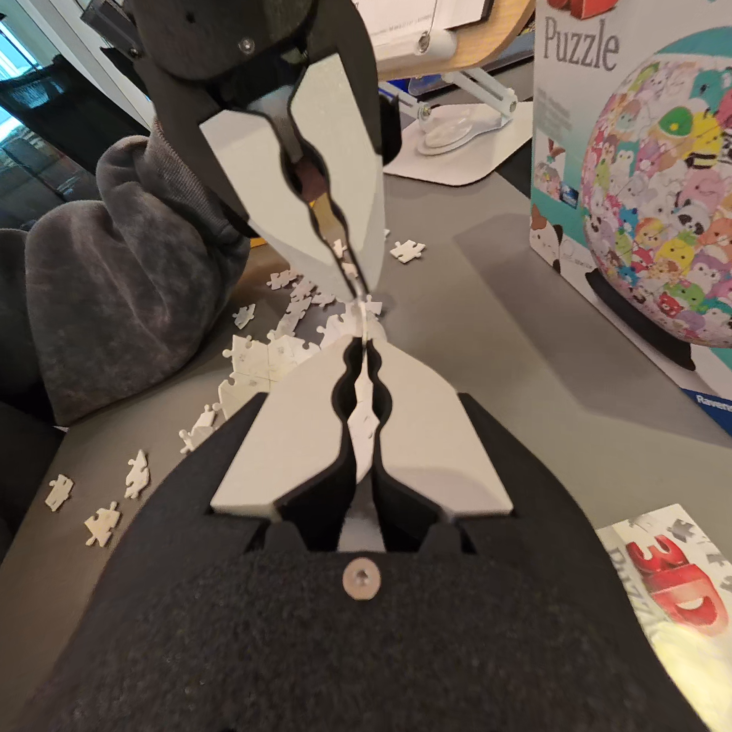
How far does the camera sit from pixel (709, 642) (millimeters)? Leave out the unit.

117

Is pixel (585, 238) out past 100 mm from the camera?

yep

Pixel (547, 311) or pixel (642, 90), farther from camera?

pixel (547, 311)

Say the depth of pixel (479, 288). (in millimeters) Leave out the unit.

257

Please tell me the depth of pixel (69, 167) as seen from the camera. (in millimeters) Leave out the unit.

3301

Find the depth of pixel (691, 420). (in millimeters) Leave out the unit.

156

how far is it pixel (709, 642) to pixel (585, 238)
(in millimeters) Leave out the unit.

198

